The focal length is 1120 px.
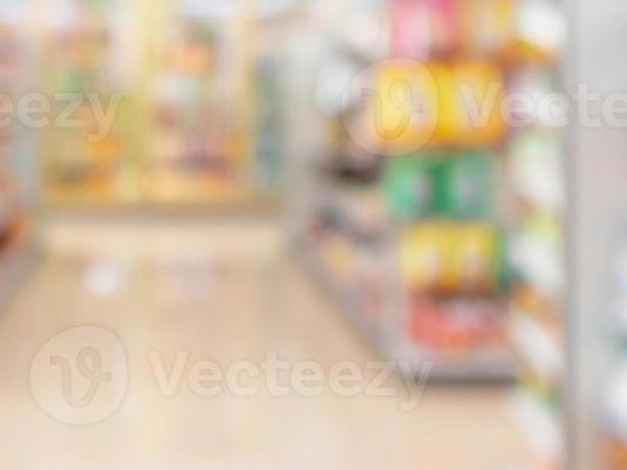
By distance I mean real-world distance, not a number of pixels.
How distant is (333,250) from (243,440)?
130 inches

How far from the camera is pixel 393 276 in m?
5.84

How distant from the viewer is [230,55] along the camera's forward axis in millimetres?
12540

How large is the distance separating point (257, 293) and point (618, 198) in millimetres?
4789

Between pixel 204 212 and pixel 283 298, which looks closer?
pixel 283 298

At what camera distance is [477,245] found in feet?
18.4

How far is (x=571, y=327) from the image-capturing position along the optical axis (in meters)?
3.45

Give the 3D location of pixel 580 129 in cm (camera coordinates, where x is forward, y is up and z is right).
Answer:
(333, 31, 75)

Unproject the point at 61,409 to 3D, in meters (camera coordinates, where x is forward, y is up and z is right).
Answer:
(5.07, -0.79, -1.14)

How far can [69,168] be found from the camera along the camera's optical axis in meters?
12.4

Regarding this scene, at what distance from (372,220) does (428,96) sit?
1.61 metres

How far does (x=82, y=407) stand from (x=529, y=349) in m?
2.21

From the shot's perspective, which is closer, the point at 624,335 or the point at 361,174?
the point at 624,335

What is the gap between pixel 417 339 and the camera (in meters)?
5.68

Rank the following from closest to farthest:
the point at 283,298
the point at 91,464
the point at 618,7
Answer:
the point at 618,7
the point at 91,464
the point at 283,298

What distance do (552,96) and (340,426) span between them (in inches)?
75.0

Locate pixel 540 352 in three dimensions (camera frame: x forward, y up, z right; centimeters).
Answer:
(376, -37, 71)

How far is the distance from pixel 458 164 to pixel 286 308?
85.6 inches

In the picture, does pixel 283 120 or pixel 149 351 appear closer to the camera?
pixel 149 351

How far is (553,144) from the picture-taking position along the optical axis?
12.2 feet

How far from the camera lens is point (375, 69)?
5695 mm

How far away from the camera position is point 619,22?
336 centimetres

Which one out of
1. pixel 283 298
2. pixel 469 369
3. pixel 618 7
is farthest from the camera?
pixel 283 298
